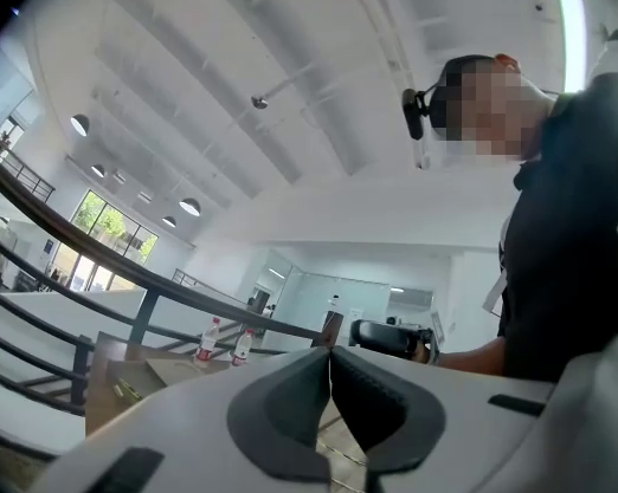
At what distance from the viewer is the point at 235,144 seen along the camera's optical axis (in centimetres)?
364.7

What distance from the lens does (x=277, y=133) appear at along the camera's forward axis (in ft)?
10.39

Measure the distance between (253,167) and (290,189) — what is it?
1.09m

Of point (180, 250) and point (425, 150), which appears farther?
point (180, 250)

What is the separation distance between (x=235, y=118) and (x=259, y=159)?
40.83 inches

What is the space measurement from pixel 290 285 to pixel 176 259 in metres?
4.45

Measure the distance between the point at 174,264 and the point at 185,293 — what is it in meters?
6.61

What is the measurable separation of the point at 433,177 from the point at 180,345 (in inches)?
159.93

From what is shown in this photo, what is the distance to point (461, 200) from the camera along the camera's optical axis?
1.66m

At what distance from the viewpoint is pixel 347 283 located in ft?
14.46

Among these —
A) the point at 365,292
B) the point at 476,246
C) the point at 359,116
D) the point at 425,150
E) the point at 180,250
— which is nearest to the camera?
the point at 476,246

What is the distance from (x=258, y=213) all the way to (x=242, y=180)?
1.16 m

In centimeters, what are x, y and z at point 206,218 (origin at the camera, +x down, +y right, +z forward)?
(-108.2, -375.7, 622.4)

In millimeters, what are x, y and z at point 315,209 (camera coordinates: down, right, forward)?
(-650, 109, 3136)

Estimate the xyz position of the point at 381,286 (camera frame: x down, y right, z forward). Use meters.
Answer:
(0.932, 1.696, 3.865)

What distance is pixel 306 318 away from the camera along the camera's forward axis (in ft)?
14.65

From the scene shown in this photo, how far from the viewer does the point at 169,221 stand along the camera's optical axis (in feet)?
17.76

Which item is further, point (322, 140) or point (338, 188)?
point (338, 188)

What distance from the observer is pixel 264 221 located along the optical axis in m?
3.98

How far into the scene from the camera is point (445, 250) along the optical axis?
160.0cm

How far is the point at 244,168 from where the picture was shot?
14.019 ft

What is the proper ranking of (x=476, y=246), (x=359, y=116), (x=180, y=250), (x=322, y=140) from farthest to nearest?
(x=180, y=250), (x=322, y=140), (x=359, y=116), (x=476, y=246)

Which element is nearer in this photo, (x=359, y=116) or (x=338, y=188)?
(x=359, y=116)
